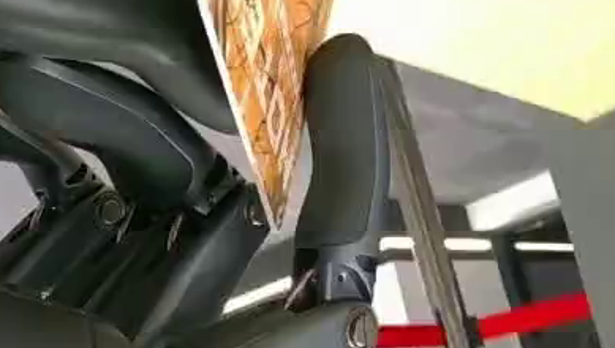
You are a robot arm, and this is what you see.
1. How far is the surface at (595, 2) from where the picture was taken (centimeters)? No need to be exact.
Roughly 43 centimeters from the viewpoint.
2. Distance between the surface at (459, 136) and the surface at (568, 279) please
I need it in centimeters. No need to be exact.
About 217 centimeters, straight-line.
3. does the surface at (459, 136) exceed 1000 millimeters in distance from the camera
Yes.
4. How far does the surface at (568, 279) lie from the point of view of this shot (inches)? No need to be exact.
178 inches from the camera.
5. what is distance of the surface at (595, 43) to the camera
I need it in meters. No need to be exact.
Depth: 0.48 meters.
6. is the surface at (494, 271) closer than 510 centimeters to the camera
Yes.
